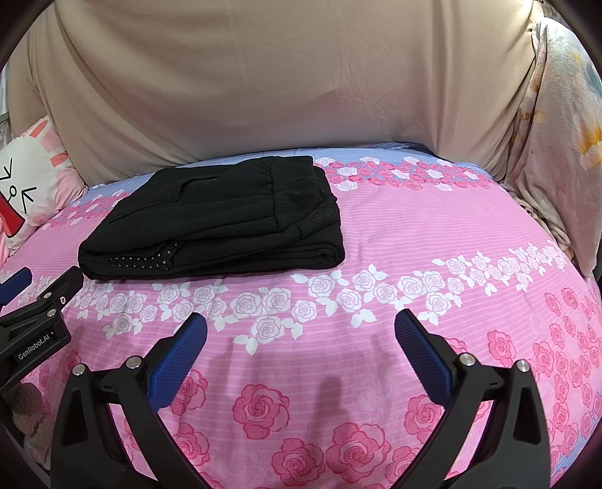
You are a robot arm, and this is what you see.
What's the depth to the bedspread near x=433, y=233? The bedspread near x=433, y=233 sits about 0.248 m away.
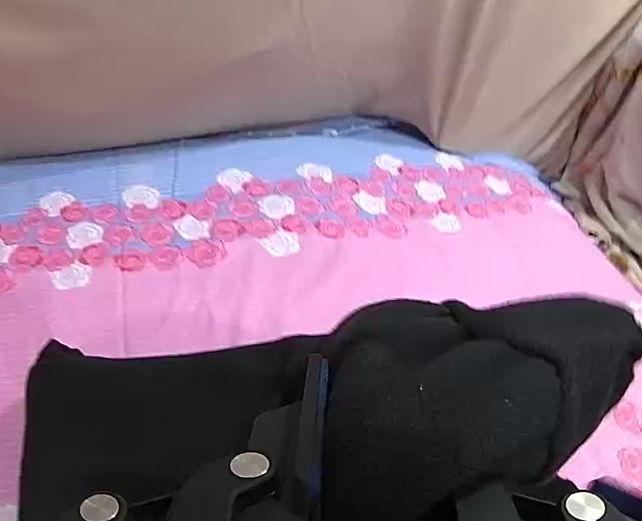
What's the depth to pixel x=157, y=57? Pixel x=157, y=57 sits about 0.407 m away.
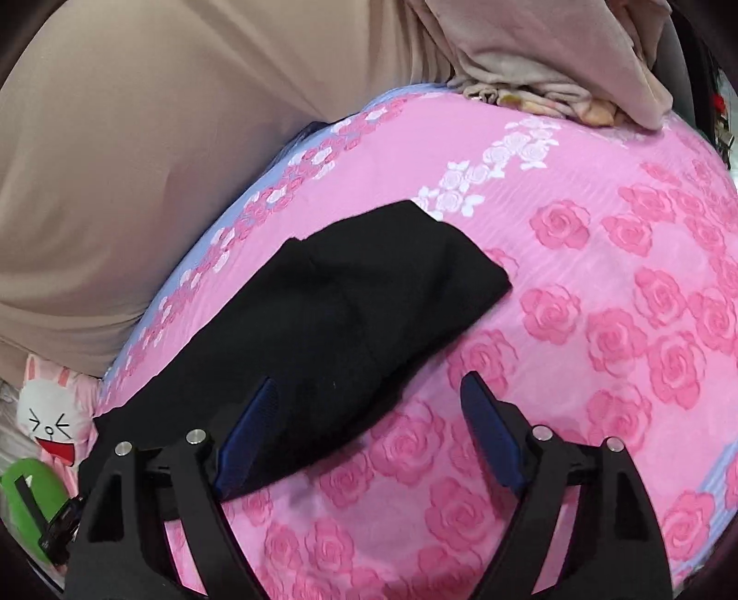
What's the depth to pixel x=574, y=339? Pixel x=574, y=339 sits about 0.101 m away.
